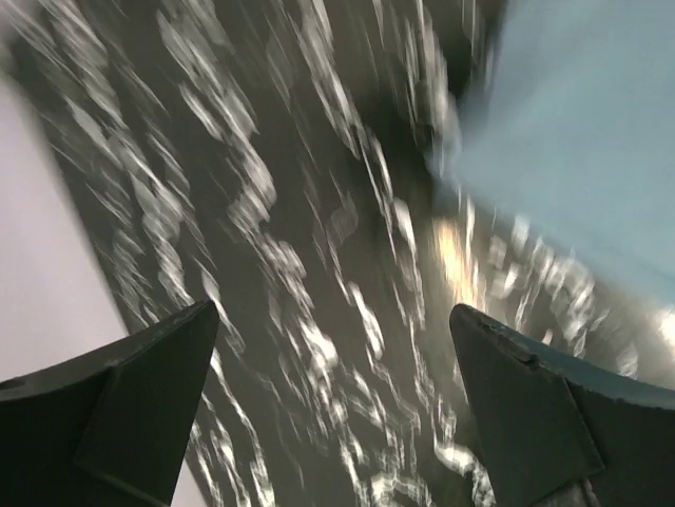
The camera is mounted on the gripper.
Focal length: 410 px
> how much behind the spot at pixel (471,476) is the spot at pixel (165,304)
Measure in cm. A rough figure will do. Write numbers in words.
ten centimetres
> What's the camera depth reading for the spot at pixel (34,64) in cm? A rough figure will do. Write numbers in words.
forty-two centimetres
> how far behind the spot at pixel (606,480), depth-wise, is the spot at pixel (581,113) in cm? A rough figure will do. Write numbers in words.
seventeen centimetres
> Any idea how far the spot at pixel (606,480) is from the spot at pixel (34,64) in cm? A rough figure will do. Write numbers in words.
fifty-six centimetres
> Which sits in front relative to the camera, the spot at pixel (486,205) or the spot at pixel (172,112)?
the spot at pixel (486,205)
